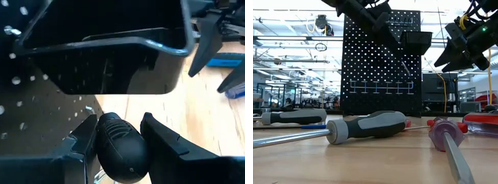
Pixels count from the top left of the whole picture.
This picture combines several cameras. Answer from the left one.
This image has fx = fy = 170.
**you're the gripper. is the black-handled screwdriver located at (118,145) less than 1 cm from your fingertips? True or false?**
false

